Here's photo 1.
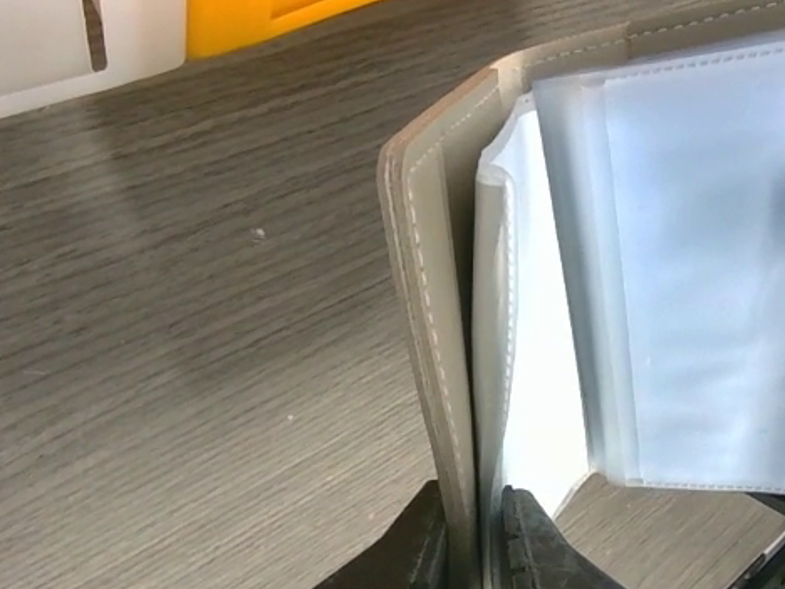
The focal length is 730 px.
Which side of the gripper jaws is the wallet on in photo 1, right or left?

Right.

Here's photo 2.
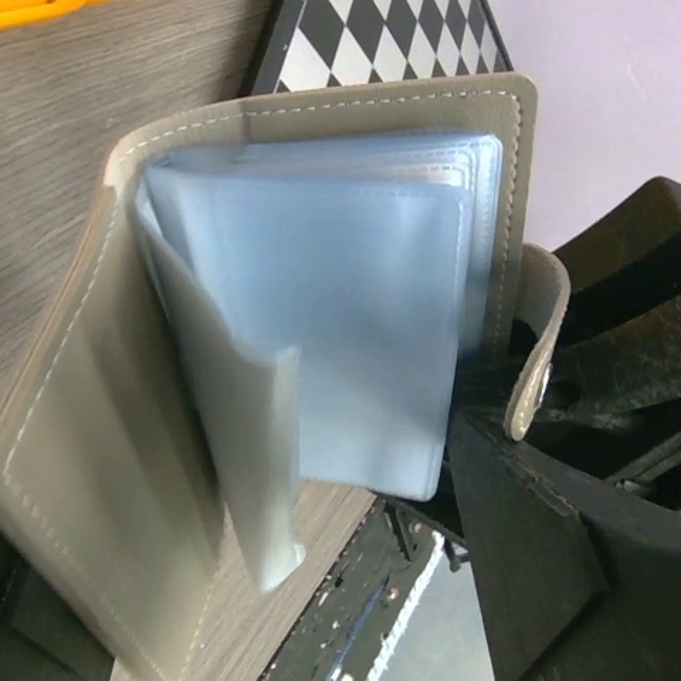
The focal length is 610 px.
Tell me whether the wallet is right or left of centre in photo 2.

Left.

